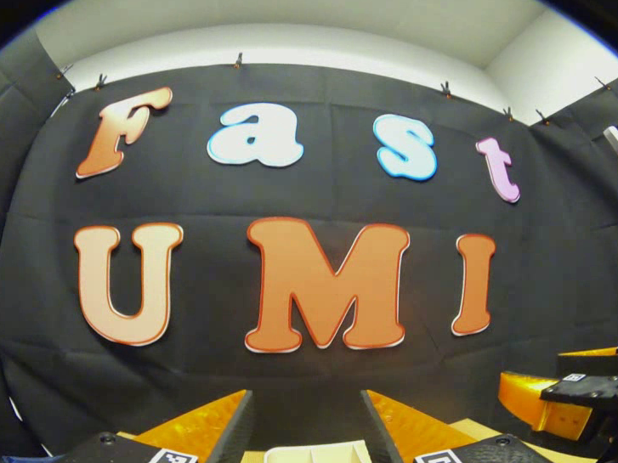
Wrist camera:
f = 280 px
Checking: how far is pixel [153, 251] from my camera right now in inches? Answer in a sentence. Answer: Pixel [153, 251] is at a depth of 19.0 inches.
If you stretched a string from pixel [185, 364] straight to pixel [274, 150], how long would it be in inches? Answer in a sentence. Answer: The straight-line distance between pixel [185, 364] and pixel [274, 150] is 21.5 inches.
the camera and pixel [274, 150] less than 40 inches apart? Answer: Yes
Camera-to-pixel [310, 239] range in inches? Answer in a sentence. Answer: The camera is separated from pixel [310, 239] by 20.9 inches.
I need to know which is nearer the camera, pixel [421, 78] or pixel [185, 364]. Answer in a sentence. Answer: Comparing pixel [421, 78] and pixel [185, 364], the smaller distance from the camera belongs to pixel [185, 364].
Pixel [212, 389] — depth in inches? Answer in a sentence. Answer: Pixel [212, 389] is at a depth of 17.5 inches.
